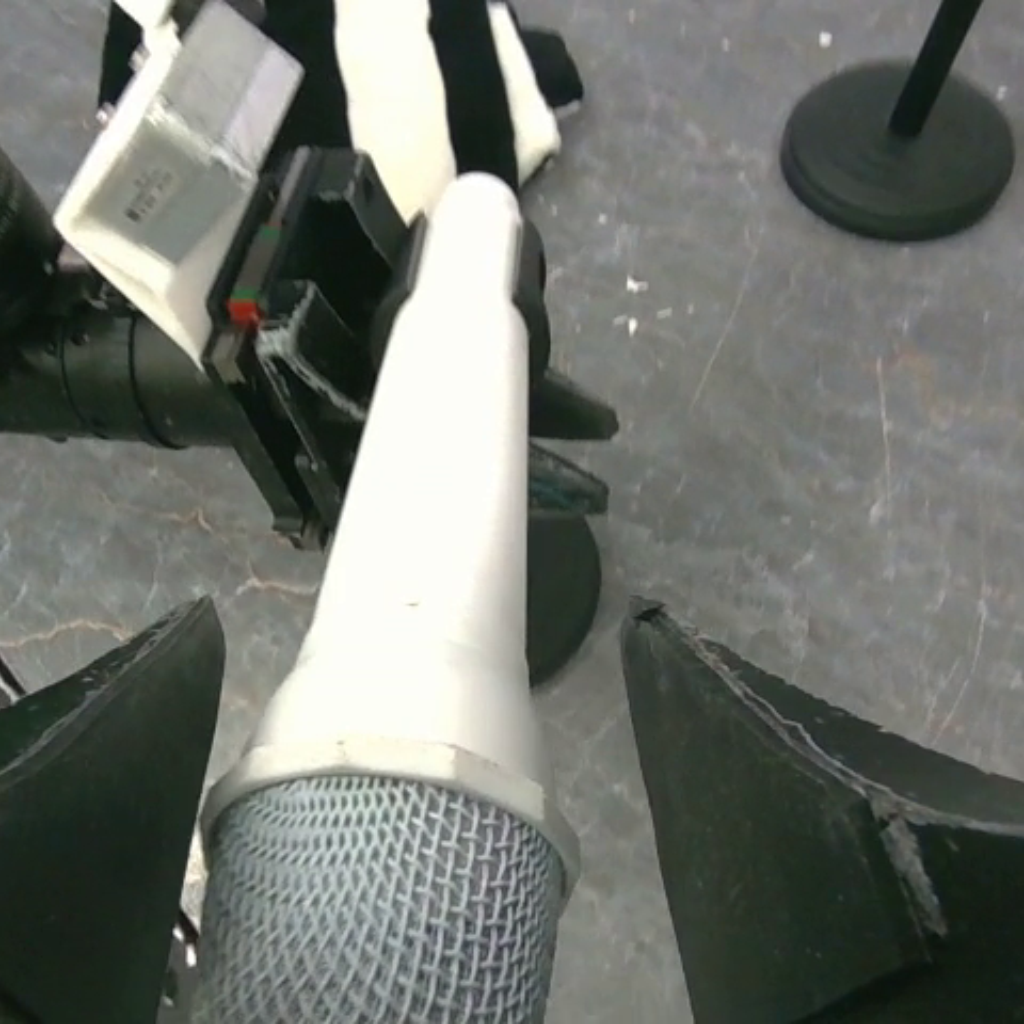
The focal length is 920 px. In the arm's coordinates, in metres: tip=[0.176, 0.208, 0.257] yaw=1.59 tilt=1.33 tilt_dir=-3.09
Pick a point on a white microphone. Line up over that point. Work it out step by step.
White microphone: pixel (393, 843)
Going straight down, the gripper lands at: (420, 618)
Gap right in the image ~ 0.002 m
Gap up in the image ~ -0.039 m
Image right, in the arm's axes = (cos(yaw), sin(yaw)) = (cos(1.59), sin(1.59)) = (-0.019, 1.000)
Image up, in the arm's axes = (-sin(yaw), cos(yaw)) = (-1.000, -0.019)
Move = gap right * image right + gap up * image up = 0.002 * (-0.019, 1.000) + (-0.039) * (-1.000, -0.019) = (0.039, 0.003) m
Target = tip + move = (0.176, 0.208) + (0.039, 0.003) = (0.215, 0.211) m
Length of the move = sqrt(0.039**2 + 0.003**2) = 0.039 m
Lined up before the move (within 0.02 m)? 0.039 >= 0.02, so no
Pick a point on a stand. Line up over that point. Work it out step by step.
Stand: pixel (897, 169)
Going straight down, the gripper lands at: (420, 618)
Gap right in the image ~ 0.209 m
Gap up in the image ~ 0.303 m
Image right, in the arm's axes = (cos(yaw), sin(yaw)) = (cos(1.59), sin(1.59)) = (-0.019, 1.000)
Image up, in the arm's axes = (-sin(yaw), cos(yaw)) = (-1.000, -0.019)
Move = gap right * image right + gap up * image up = 0.209 * (-0.019, 1.000) + 0.303 * (-1.000, -0.019) = (-0.307, 0.203) m
Target = tip + move = (0.176, 0.208) + (-0.307, 0.203) = (-0.131, 0.411) m
Length of the move = sqrt((-0.307)**2 + 0.203**2) = 0.368 m
Lined up before the move (within 0.02 m)? 0.368 >= 0.02, so no
